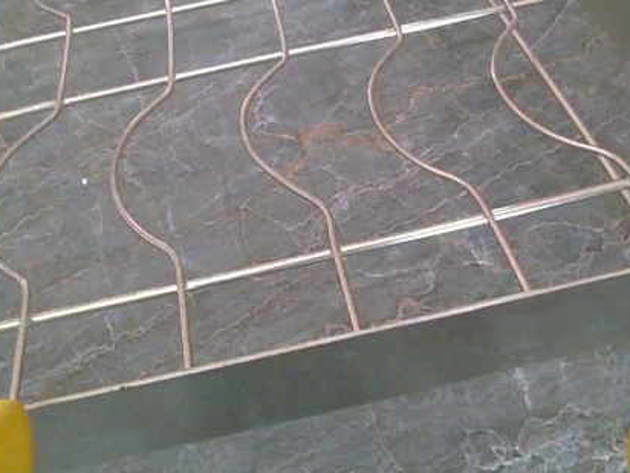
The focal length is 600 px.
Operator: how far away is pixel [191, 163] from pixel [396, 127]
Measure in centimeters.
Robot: My estimate is 7.9 cm.
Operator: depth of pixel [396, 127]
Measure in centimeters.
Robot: Depth: 22.3 cm.
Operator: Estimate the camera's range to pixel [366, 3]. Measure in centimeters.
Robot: 27.3 cm, roughly.
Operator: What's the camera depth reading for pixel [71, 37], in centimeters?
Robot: Approximately 28.5 cm.
